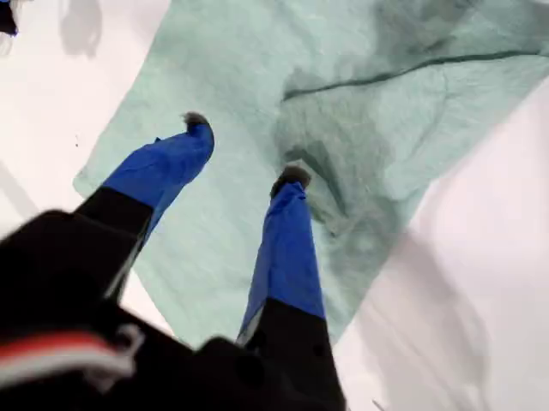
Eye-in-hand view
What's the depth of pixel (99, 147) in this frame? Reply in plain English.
Depth: 38.0cm.
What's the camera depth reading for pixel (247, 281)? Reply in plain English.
Looks like 34.8cm.
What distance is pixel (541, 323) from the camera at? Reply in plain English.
Around 25.5cm.
